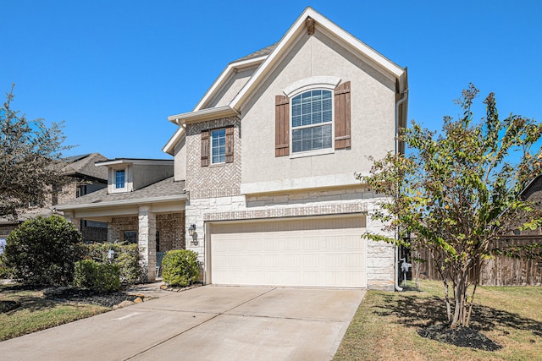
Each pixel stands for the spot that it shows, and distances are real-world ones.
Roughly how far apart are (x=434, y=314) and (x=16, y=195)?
35.0ft

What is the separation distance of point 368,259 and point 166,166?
36.7ft

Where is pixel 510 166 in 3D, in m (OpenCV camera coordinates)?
(4.00, -0.23, 6.28)

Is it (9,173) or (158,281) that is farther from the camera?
(158,281)

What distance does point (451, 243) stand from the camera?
6.36m

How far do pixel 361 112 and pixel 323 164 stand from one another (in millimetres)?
1895

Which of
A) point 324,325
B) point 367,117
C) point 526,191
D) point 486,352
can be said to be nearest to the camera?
point 486,352

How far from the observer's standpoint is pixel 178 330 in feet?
24.1

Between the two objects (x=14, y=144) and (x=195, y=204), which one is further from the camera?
(x=195, y=204)

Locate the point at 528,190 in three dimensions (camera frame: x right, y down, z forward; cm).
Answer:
(1554, 61, 2264)

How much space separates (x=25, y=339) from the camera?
7.01 m

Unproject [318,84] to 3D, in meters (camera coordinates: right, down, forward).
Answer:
(1.47, -2.98, 11.72)

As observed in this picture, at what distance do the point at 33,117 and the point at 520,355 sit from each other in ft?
39.6

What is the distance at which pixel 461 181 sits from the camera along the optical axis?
605cm

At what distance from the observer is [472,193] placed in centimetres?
617

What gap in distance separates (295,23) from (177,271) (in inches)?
350

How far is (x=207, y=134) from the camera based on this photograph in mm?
13734

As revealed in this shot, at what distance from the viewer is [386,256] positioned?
10.6 m

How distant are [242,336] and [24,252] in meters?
10.1

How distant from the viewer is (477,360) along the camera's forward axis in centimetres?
534

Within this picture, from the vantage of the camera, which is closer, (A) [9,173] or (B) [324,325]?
(B) [324,325]

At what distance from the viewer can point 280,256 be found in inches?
485

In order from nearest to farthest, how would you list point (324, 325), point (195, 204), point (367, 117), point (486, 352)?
point (486, 352) → point (324, 325) → point (367, 117) → point (195, 204)
